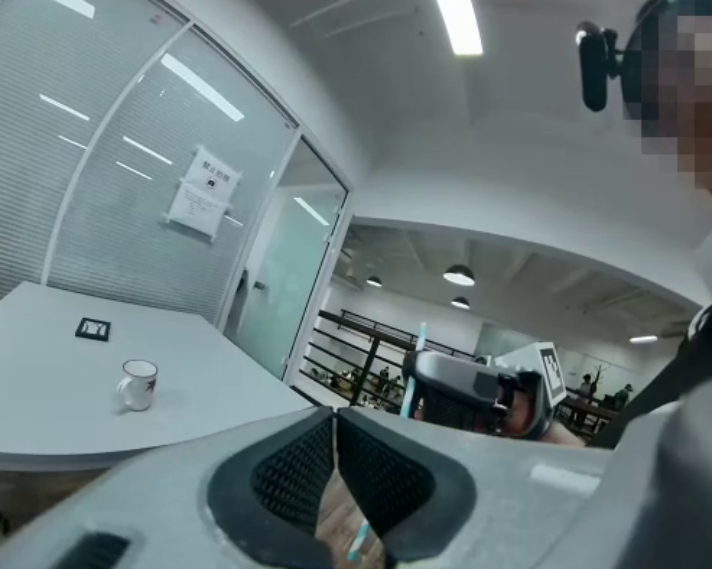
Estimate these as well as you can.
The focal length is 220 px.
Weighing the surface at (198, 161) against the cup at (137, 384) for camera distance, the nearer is the cup at (137, 384).
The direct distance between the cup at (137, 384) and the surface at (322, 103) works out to 7.5 feet.
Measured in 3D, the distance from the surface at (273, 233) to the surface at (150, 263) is 5.8 feet.
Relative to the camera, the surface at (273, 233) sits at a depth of 8.5 feet.
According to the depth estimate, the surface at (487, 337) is 18.0 feet from the camera.
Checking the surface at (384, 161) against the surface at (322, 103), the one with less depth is the surface at (322, 103).
